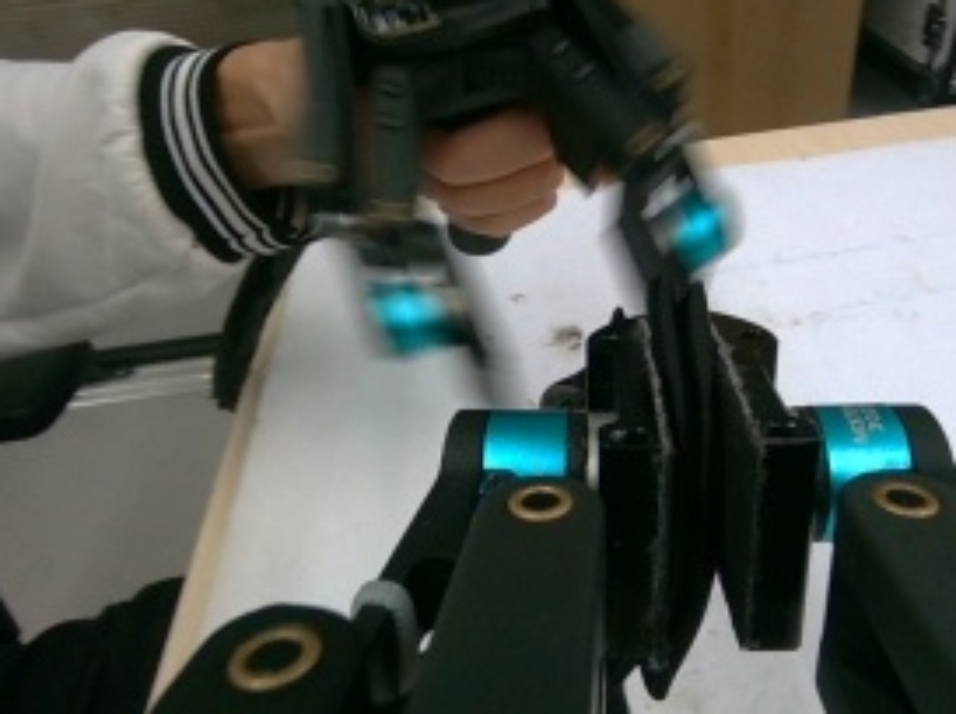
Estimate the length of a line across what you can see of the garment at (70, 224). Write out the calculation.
True size: about 11.5 cm
Opposite edges: (54, 65), (82, 336)
Size in pixels = sqrt((82 - 54)^2 + (336 - 65)^2) = 272 px
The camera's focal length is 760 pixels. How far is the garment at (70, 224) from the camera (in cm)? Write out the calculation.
Distance = focal length * true size / size in pixels = 760 * 11.5 / 272 = 32.1 cm
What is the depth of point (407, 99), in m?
0.184
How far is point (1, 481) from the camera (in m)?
1.328
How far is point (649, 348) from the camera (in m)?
0.112
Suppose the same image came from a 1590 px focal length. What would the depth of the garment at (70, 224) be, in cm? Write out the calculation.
Distance = focal length * true size / size in pixels = 1590 * 11.5 / 272 = 67.2 cm
